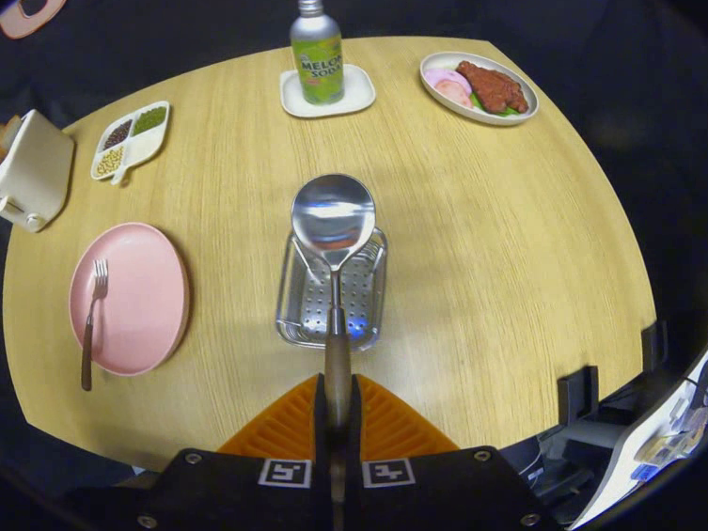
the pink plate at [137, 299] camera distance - 30.9 cm
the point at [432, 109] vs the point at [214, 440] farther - The point at [432, 109]
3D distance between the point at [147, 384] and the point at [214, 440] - 11.0 cm
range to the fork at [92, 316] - 29.0 cm
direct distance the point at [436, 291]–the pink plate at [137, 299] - 35.1 cm
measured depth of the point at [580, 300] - 30.6 cm
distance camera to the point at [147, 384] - 27.9 cm
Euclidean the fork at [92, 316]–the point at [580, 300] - 62.2 cm
